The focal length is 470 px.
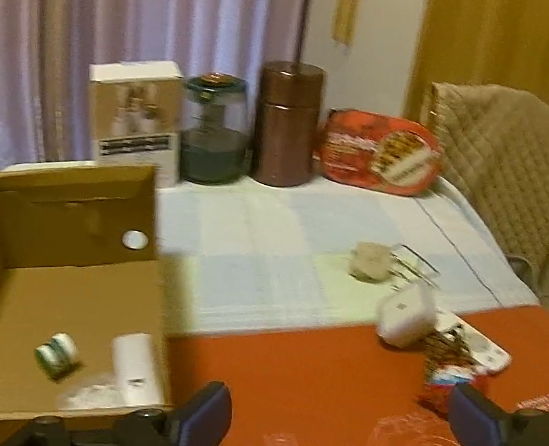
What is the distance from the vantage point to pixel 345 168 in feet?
2.612

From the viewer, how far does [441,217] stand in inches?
28.86

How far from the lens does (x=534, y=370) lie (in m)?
0.442

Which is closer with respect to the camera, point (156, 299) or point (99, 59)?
point (156, 299)

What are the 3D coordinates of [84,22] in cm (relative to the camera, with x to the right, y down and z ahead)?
(-63.9, -66.6, 135.4)

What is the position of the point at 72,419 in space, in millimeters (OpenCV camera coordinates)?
(-109, 98, 213)

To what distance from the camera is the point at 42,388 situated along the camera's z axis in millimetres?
376

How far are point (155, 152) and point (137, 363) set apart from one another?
15.04 inches

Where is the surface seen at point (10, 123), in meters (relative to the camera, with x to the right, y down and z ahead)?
(-0.967, -0.381, 1.485)

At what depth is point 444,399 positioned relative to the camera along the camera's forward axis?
38.5cm

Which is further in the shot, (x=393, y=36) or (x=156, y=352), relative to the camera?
(x=393, y=36)

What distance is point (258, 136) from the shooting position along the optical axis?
0.759 m

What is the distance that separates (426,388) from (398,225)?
13.57 inches

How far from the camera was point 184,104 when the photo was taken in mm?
696

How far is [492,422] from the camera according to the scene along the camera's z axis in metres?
0.094

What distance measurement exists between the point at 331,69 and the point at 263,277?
0.873m

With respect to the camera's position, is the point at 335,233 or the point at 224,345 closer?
the point at 224,345

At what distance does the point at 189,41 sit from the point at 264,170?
924 millimetres

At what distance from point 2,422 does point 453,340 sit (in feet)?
1.373

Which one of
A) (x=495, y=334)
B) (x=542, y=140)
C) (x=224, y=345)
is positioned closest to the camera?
(x=224, y=345)

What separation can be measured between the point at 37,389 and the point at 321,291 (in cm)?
33.3

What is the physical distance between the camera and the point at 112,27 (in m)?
1.406

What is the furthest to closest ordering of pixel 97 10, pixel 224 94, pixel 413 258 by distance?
1. pixel 97 10
2. pixel 224 94
3. pixel 413 258
